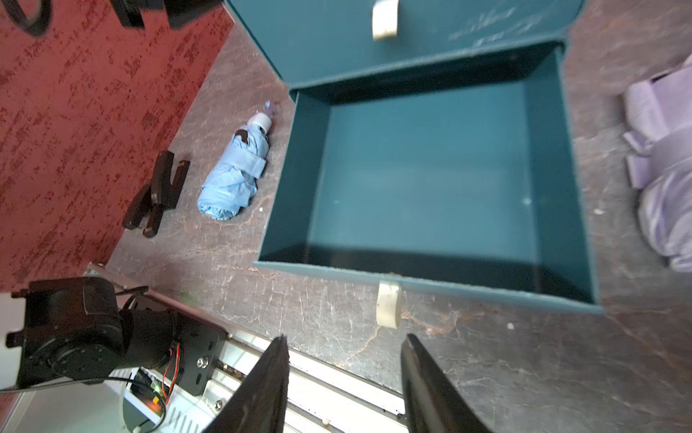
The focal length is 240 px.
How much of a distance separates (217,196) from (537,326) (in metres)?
0.39

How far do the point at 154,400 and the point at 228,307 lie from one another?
14.4 cm

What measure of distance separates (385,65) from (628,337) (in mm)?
260

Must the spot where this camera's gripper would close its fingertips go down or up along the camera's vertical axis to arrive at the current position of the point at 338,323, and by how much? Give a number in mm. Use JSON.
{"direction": "down", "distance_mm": 64}

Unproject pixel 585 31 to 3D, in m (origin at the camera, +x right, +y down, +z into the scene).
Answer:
(0.288, -0.198, 0.284)

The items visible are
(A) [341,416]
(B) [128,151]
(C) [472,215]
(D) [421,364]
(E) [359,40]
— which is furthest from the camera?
(B) [128,151]

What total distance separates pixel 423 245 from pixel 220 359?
285mm

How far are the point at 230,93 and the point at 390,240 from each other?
1.699 feet

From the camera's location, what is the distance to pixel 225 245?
37.6cm

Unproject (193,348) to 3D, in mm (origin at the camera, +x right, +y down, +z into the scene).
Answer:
(-193, 164, 314)

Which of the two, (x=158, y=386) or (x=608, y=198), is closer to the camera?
(x=608, y=198)

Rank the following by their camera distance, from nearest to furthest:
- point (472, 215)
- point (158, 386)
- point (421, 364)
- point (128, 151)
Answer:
point (421, 364), point (472, 215), point (158, 386), point (128, 151)

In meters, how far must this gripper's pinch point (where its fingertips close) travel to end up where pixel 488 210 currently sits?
0.16

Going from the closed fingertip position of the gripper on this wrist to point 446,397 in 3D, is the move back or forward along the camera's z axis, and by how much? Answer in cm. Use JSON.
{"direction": "back", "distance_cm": 3.0}

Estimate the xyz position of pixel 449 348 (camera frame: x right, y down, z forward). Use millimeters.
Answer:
(98, 116, 221)

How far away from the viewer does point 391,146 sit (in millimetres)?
207

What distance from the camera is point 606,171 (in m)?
0.22

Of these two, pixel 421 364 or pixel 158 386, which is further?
pixel 158 386

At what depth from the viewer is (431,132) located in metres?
0.20

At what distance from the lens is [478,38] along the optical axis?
0.461ft

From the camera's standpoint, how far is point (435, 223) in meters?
0.20

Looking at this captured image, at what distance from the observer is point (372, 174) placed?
0.22 meters

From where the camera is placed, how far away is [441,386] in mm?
69

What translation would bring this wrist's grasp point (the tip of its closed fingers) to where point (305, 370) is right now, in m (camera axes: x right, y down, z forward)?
(-0.040, 0.109, 0.168)

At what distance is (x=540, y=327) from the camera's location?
7.99 inches

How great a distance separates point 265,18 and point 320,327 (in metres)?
0.26

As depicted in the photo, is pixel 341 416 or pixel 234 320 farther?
pixel 234 320
